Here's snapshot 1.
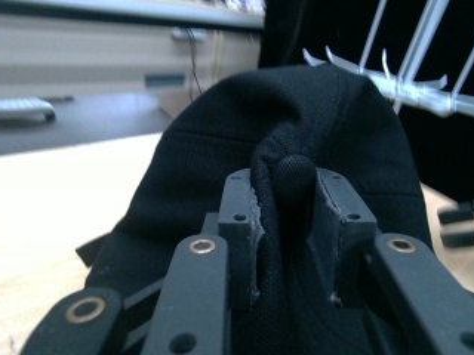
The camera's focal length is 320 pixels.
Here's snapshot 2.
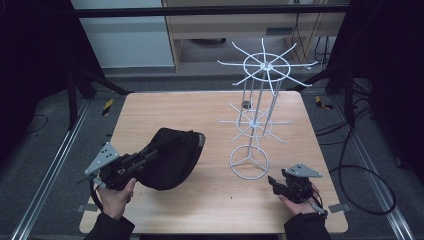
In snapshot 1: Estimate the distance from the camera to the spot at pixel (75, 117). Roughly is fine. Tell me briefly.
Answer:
1.8 m from the camera.
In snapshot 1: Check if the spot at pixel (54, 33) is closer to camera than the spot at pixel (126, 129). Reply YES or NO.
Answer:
YES.
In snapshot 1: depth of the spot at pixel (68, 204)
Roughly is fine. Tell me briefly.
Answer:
Roughly 0.4 m.
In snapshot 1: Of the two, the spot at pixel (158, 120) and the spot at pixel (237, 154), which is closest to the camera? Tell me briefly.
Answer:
The spot at pixel (237, 154), it seems.
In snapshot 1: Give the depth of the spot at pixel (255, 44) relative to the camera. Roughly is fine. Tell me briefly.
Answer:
The depth is 1.7 m.
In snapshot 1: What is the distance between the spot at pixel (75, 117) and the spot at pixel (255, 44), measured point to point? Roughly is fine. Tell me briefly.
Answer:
Around 1.1 m.
